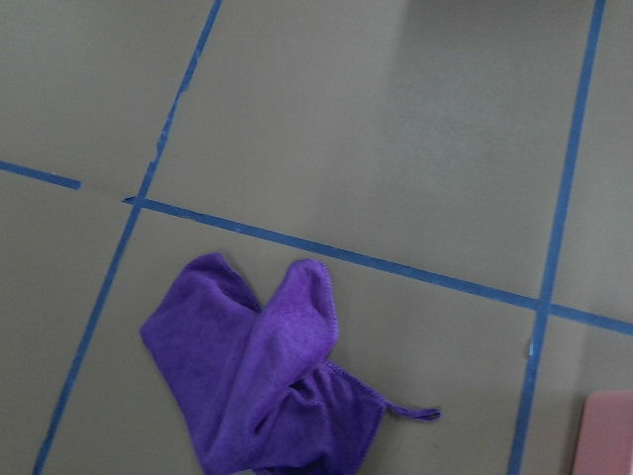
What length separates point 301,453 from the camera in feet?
1.273

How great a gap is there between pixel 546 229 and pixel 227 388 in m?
0.319

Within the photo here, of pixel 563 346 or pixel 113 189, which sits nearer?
pixel 563 346

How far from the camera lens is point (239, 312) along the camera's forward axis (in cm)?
41.7

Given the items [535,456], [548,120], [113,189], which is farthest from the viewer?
[113,189]

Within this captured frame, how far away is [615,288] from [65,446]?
0.522m

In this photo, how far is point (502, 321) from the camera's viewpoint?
40.7 cm

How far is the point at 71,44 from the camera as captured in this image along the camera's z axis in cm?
54.1

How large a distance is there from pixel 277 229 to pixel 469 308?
7.71 inches

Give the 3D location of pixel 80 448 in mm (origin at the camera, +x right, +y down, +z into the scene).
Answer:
(-221, 199, 426)

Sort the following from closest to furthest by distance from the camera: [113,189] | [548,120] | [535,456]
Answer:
[535,456] < [548,120] < [113,189]

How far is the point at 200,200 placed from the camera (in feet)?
1.552

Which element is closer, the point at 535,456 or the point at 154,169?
the point at 535,456

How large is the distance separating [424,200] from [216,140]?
0.745 ft

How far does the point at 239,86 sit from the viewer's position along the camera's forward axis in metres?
0.500

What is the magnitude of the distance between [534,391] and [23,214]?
1.765 ft

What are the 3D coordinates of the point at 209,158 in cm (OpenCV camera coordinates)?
(-11.5, -8.2, 48.3)

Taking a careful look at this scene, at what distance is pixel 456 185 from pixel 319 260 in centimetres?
15.1

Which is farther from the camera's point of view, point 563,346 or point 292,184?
point 292,184

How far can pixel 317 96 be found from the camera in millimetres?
485

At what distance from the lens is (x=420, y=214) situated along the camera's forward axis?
44.0cm

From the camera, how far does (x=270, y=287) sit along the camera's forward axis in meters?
0.442

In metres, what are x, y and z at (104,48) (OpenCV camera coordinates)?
(-0.249, -0.219, 0.533)
